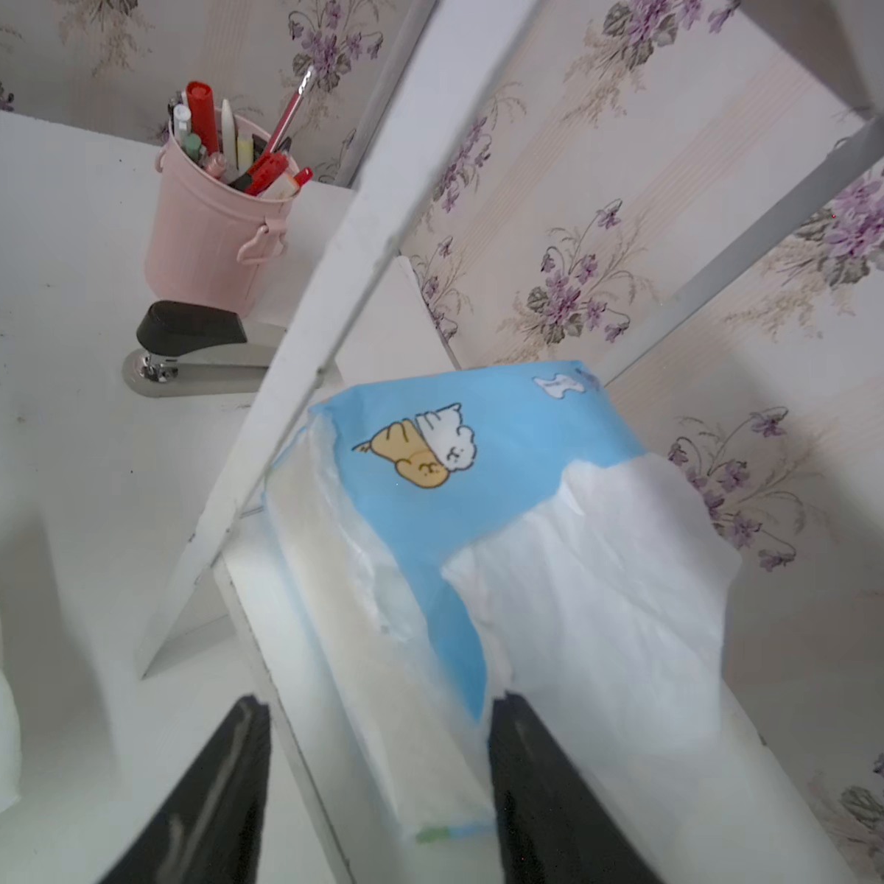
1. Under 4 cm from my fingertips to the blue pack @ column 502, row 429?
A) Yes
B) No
B
